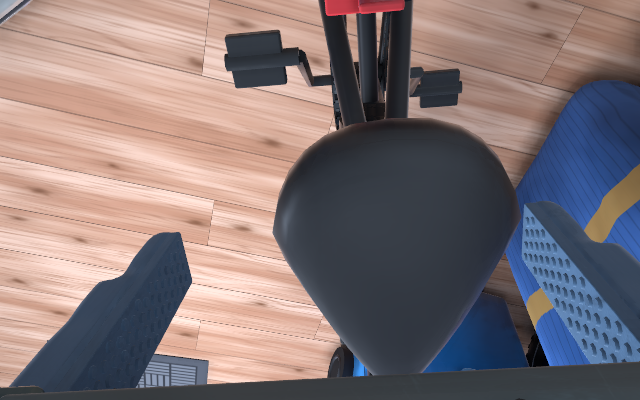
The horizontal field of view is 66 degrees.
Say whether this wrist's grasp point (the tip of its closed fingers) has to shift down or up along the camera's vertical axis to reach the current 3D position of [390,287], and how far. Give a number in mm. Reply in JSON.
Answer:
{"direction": "down", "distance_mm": 42}

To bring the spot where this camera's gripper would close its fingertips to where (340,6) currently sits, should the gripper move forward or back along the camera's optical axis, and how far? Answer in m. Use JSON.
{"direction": "forward", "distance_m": 0.134}

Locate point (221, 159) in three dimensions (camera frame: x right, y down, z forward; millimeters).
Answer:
(-228, -94, 1139)

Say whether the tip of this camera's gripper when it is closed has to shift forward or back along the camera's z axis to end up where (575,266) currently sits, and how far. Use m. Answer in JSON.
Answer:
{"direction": "back", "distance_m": 0.044}

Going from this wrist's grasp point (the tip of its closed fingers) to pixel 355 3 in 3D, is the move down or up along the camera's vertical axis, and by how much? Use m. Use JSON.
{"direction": "up", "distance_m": 0.133}

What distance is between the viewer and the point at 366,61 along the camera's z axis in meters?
0.56

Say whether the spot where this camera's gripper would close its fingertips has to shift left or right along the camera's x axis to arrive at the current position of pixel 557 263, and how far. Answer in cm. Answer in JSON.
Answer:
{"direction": "right", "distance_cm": 5.2}

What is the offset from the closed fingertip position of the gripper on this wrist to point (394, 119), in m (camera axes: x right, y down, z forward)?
(0.033, -0.061, 0.118)

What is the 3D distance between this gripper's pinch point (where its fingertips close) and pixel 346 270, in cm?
15.1

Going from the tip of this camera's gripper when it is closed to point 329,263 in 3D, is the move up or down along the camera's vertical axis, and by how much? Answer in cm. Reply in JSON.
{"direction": "down", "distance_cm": 2.5}

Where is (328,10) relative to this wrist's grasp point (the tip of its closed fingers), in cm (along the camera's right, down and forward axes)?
(-0.5, -13.0, 13.6)

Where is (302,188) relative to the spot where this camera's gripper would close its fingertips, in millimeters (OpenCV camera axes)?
(-20, -21, 125)

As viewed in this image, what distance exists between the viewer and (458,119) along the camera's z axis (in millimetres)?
1062

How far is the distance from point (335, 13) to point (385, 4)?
0.115ft

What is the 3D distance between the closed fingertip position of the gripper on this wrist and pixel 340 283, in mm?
161

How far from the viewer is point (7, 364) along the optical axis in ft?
5.50

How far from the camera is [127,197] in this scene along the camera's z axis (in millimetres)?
1214

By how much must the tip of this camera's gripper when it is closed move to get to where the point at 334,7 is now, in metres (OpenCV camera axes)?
(-0.001, -0.131, 0.135)

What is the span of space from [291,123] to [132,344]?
0.97m
